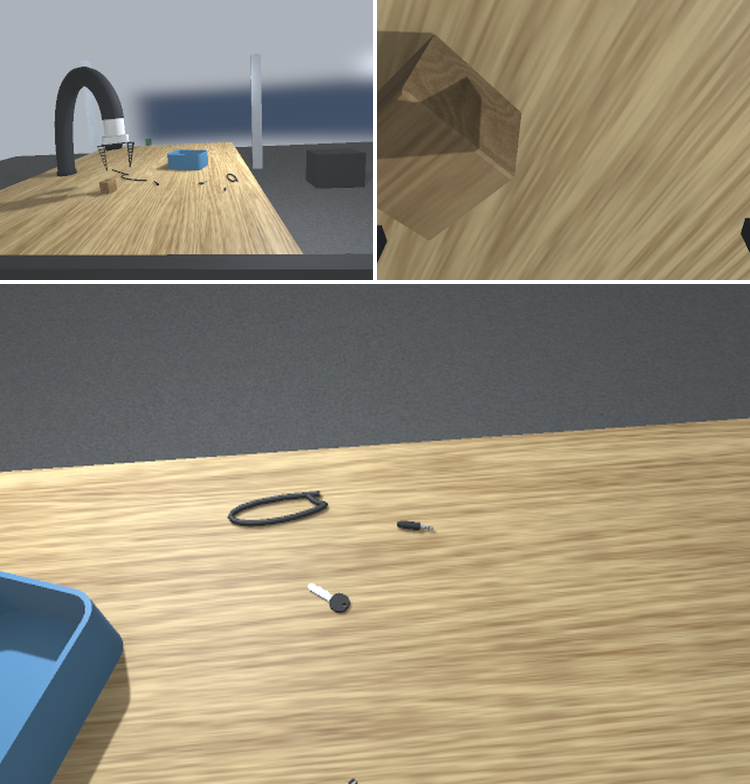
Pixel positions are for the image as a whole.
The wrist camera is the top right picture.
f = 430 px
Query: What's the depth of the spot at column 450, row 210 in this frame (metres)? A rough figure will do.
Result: 0.14
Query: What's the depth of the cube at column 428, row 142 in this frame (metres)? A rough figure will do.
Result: 0.13
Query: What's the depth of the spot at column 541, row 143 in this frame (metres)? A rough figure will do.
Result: 0.18
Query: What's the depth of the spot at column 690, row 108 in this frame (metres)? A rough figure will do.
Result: 0.17
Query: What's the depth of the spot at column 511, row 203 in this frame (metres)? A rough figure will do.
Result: 0.20
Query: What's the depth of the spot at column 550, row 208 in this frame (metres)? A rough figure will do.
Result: 0.20
